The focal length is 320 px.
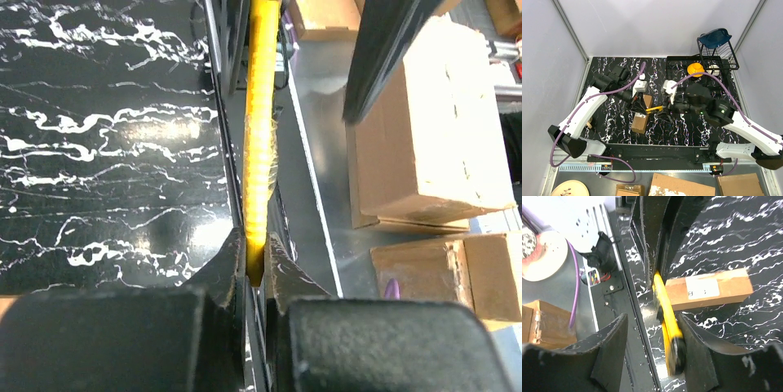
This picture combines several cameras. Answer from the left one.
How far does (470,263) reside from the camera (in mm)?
378

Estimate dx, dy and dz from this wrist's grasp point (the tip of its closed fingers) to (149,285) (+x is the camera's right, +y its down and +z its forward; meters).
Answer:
(-0.137, 0.087, 0.241)

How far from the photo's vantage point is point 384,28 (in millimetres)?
109

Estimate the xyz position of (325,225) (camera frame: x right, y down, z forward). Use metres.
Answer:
(0.097, 0.040, 0.491)

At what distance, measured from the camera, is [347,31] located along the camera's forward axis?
0.58 metres

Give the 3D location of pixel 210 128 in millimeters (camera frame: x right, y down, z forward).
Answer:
(-76, -104, 471)

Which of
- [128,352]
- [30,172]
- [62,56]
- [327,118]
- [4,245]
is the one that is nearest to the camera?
[128,352]

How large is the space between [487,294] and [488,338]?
41.0 cm

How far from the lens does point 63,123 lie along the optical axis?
40.4 centimetres

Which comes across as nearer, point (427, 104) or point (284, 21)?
point (427, 104)

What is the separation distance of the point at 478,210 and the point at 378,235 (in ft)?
0.50

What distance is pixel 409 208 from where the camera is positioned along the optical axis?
0.40 m

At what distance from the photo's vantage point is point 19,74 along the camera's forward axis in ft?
1.32

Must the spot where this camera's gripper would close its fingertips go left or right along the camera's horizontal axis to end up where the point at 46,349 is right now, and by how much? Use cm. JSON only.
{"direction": "left", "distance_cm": 1.9}

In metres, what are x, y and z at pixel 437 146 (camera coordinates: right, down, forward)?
(0.207, -0.062, 0.372)

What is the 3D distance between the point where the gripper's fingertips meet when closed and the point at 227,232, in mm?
296

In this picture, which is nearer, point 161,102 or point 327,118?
point 161,102

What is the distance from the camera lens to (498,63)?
758mm

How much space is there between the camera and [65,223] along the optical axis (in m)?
0.38

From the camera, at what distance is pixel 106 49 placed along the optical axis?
0.45 metres

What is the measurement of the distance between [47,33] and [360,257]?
1.805 ft

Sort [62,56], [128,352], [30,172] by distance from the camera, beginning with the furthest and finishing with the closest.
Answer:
[62,56]
[30,172]
[128,352]

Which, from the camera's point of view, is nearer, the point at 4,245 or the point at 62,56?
the point at 4,245

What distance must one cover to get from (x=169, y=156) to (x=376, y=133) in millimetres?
284

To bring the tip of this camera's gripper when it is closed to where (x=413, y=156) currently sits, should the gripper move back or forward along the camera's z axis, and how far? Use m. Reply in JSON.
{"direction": "forward", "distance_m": 0.209}

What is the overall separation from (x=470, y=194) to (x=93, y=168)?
0.47 metres

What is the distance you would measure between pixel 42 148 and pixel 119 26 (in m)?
0.21
